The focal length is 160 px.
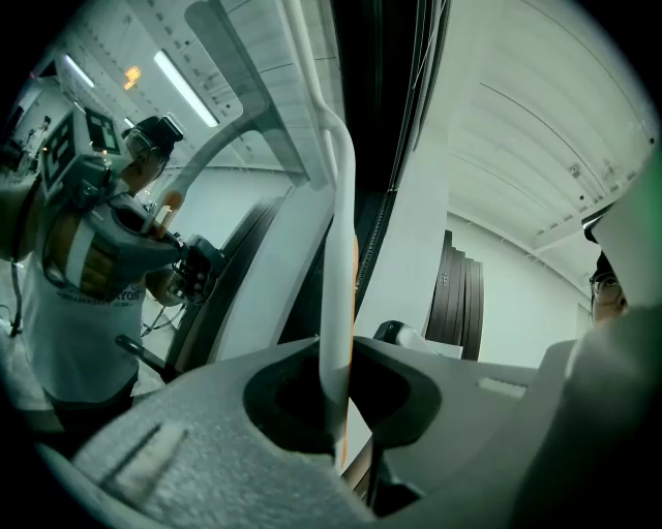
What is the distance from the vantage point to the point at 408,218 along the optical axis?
607mm

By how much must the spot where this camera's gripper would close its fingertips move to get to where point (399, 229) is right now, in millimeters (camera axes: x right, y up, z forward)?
(251, 180, 487)

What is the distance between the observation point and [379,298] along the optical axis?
53.8 cm

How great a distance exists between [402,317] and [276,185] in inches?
89.99

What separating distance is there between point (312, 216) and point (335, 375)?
0.629m

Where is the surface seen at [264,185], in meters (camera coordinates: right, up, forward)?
(-1.044, 1.131, 2.095)

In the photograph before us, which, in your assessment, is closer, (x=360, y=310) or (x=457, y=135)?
(x=360, y=310)

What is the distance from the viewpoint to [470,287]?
0.683 meters

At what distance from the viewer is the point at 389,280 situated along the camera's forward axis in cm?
55.3

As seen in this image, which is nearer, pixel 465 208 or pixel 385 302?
pixel 385 302

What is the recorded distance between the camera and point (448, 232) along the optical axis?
0.648m

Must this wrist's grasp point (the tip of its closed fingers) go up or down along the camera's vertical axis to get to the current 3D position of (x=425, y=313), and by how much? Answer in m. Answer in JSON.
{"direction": "down", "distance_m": 0.138}

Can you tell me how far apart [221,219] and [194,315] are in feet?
5.747

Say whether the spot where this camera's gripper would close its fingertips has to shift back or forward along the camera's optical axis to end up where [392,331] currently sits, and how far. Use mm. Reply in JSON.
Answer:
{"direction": "forward", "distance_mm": 39}

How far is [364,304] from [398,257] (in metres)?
0.217

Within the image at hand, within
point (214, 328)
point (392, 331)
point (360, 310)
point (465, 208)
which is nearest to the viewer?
point (392, 331)

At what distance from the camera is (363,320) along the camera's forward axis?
519 millimetres

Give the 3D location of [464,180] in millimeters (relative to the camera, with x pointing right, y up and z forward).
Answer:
(1415, 885, 1310)

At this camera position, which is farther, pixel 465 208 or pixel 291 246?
pixel 465 208

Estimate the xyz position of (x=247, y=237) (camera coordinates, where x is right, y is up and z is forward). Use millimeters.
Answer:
(-545, 153, 910)

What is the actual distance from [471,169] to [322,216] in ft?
5.604

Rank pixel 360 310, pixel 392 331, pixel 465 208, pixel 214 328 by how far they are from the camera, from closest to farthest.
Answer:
pixel 392 331 < pixel 360 310 < pixel 214 328 < pixel 465 208

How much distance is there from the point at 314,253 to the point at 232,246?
2.167ft

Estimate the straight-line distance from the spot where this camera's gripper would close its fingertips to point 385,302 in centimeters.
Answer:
46.6

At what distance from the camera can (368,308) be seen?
529 mm

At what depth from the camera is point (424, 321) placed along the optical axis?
51.0 cm

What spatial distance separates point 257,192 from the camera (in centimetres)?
206.9
